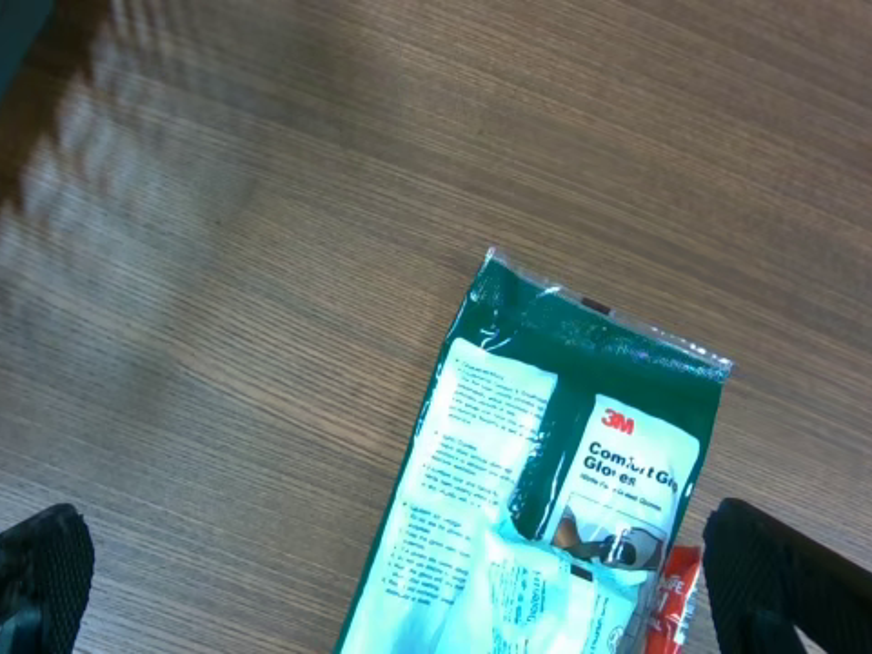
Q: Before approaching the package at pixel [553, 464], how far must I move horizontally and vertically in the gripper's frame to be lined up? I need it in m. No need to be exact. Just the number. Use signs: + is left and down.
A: -0.07, 0.10
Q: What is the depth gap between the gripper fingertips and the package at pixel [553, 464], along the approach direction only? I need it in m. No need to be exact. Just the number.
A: 0.14
